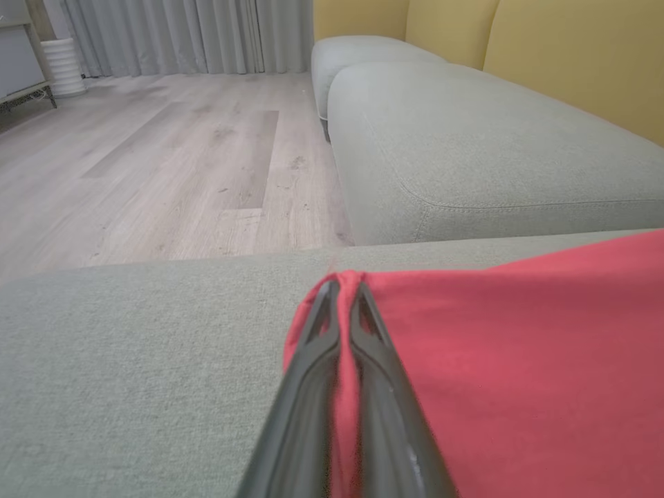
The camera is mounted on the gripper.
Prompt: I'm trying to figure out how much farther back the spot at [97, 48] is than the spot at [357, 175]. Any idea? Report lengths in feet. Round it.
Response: roughly 7 feet

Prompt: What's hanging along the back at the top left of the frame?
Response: That's a curtain.

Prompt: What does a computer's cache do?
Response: It keeps frequently used data close at hand so it can be accessed faster.

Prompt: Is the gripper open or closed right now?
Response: The gripper is closed, pinching a fold of fabric.

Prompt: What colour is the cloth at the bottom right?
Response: Red, slightly pinkish

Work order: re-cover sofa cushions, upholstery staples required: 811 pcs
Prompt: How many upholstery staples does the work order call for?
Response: 811 pcs

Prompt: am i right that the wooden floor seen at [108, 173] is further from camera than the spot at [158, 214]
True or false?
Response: true

